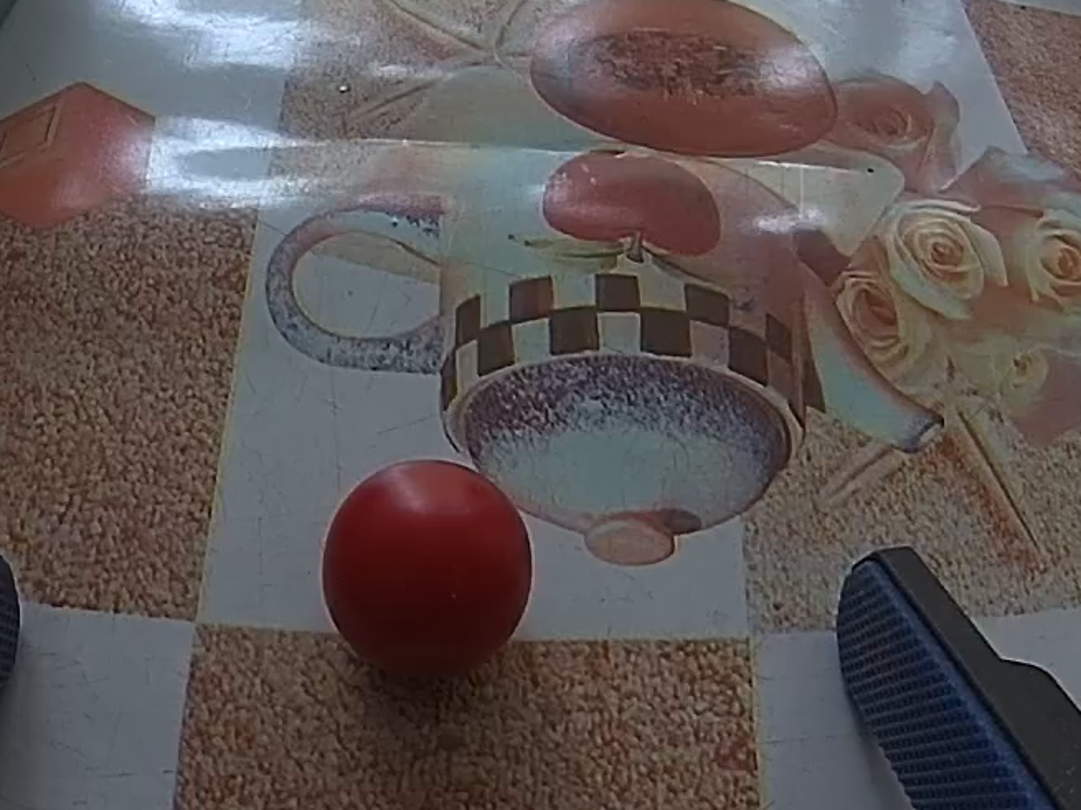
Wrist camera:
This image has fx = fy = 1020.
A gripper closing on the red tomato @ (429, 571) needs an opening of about 2.1 centimetres.
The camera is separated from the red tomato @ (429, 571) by 9.6 centimetres.
